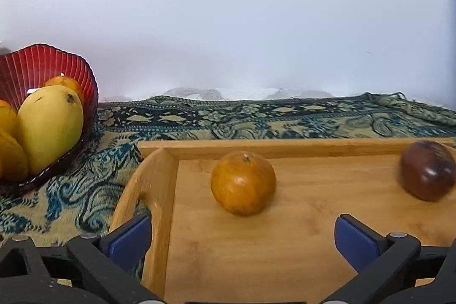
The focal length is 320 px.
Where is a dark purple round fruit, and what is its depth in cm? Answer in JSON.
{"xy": [428, 169], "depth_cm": 25.7}
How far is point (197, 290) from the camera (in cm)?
19.5
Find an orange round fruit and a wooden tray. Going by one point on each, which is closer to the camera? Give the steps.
Orange round fruit: at (243, 183), depth: about 23.7 cm
Wooden tray: at (247, 268), depth: about 21.2 cm
Compare the depths: 21.2 < 23.7
Closer: wooden tray
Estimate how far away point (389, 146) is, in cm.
33.4
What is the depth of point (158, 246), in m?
0.22
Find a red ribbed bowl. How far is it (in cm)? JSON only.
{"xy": [6, 78], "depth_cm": 34.6}
